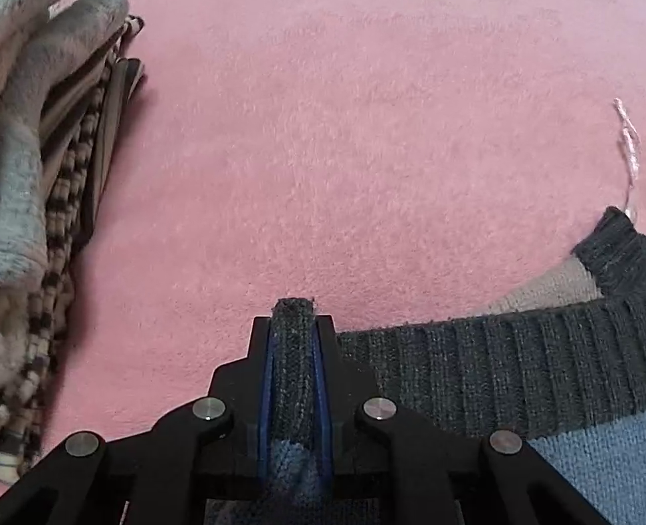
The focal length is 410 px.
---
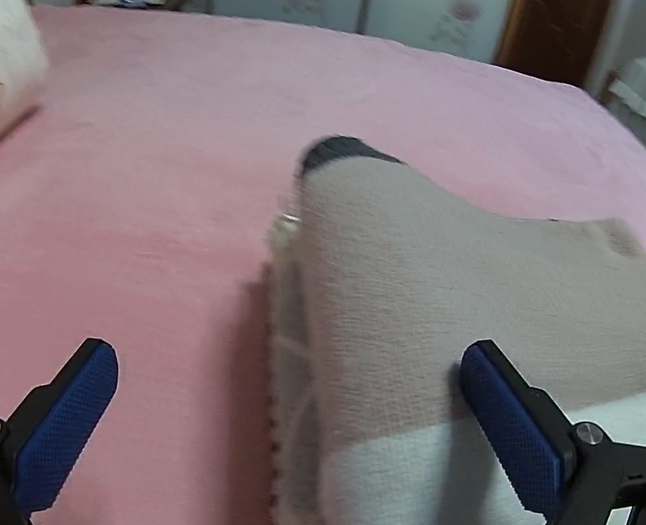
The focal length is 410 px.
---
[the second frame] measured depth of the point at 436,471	10.2 cm
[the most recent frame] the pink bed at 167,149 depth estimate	50.6 cm
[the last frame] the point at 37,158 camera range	43.4 cm
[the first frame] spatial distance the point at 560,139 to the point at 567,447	11.1 cm
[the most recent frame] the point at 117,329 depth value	30.0 cm
